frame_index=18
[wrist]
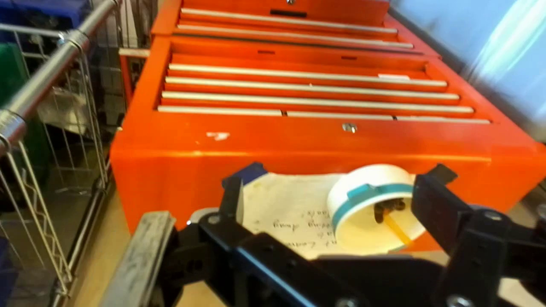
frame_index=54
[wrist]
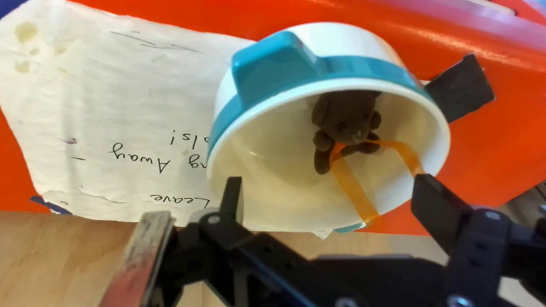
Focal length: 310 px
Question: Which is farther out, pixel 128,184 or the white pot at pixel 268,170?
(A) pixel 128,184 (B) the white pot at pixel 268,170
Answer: A

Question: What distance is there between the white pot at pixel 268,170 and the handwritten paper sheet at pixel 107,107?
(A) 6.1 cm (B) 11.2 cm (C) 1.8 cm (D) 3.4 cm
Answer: B

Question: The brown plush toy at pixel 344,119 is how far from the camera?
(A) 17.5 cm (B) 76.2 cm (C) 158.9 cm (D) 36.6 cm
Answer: A

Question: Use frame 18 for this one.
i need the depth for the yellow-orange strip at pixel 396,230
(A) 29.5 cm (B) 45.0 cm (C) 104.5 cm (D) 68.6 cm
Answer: B

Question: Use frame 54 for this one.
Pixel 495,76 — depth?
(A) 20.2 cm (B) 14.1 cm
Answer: A

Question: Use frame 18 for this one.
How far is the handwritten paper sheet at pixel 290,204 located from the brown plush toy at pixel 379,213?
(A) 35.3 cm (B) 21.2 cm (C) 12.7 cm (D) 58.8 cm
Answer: C

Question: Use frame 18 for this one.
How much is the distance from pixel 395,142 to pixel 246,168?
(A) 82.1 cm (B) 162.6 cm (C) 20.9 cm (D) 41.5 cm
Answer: C

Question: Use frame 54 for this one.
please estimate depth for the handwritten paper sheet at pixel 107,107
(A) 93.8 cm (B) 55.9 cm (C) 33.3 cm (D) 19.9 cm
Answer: D

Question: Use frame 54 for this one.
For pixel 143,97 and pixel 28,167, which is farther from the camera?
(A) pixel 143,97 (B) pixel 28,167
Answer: B

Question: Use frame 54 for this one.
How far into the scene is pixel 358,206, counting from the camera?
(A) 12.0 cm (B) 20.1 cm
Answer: B

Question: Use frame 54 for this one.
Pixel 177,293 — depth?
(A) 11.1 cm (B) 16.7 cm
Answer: A

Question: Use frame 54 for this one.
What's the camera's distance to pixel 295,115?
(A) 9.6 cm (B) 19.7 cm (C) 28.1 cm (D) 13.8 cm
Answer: B

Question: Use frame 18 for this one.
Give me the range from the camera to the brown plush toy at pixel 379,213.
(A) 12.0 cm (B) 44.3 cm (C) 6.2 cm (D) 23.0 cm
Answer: B

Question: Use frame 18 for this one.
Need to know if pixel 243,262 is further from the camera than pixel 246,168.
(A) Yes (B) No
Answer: B

